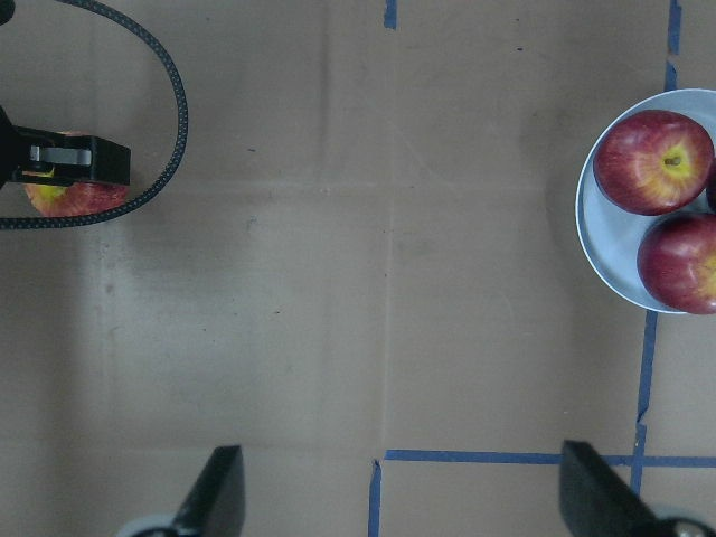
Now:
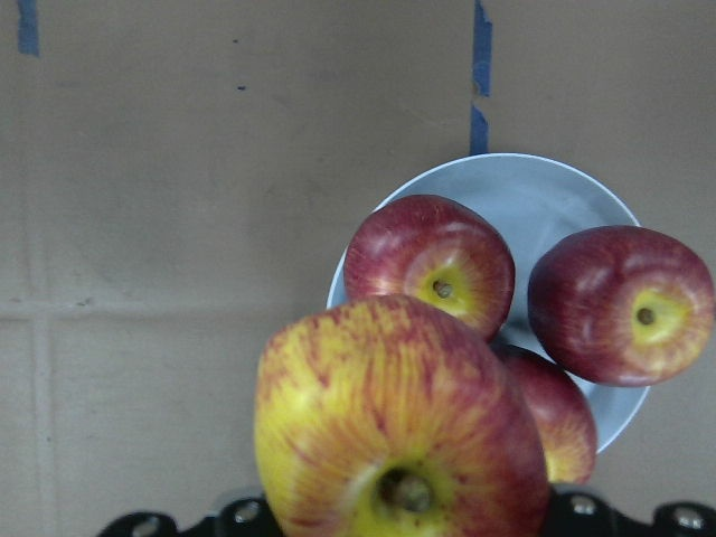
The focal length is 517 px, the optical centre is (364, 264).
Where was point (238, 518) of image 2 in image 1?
on the gripper
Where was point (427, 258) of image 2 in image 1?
[666, 143]
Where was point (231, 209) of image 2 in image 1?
[509, 127]
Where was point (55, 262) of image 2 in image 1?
[398, 159]
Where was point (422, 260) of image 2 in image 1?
[663, 143]
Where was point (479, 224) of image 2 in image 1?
[695, 123]
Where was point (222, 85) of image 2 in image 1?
[508, 47]
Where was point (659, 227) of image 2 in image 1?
out of view
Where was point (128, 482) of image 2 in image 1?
[432, 305]
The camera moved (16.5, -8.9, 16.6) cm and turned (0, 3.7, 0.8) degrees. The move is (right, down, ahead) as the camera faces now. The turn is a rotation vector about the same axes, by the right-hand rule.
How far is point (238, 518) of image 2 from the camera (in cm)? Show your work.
Same point in image 1: it moves with the camera, so can't triangulate
Estimated depth ~ 10.7 cm
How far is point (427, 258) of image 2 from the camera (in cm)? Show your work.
Same point in image 1: (666, 143)
Lens distortion: small
Without the rotation = (666, 143) rotated by (0, -3.7, -0.8) degrees = (621, 143)
Shift in x = 621 - 427 = 194 px
Pixels from centre = 621 - 364 = 257 px
Depth = (focal length * move right - pixels from centre * move ahead) / shift = (517 * 16.5 - 257 * 16.6) / 194 = (8530.5 - 4266.2) / 194 = 4264.3 / 194 = 22.0 cm
